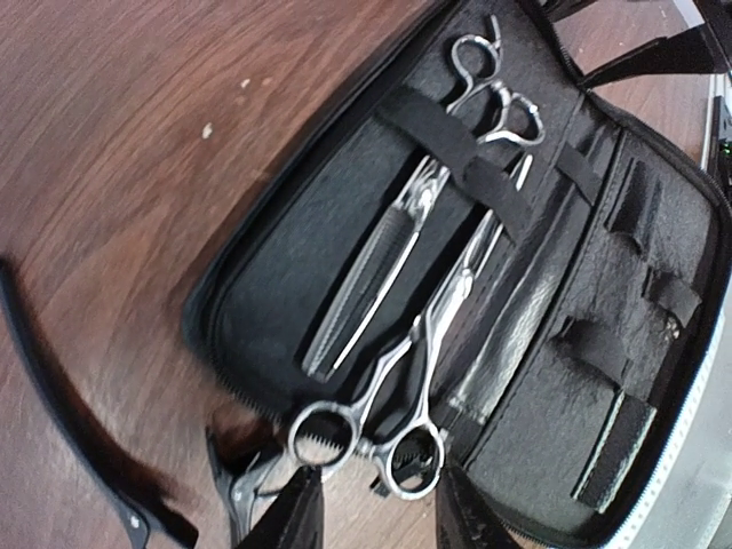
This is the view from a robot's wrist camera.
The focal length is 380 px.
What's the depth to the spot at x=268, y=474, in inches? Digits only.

4.6

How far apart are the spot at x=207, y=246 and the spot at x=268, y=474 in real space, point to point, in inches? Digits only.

3.1

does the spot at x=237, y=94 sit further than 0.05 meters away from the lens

Yes

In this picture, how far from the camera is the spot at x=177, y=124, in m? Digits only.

0.108

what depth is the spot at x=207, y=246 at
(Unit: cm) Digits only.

11.4

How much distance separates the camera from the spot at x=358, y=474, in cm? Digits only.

13.7

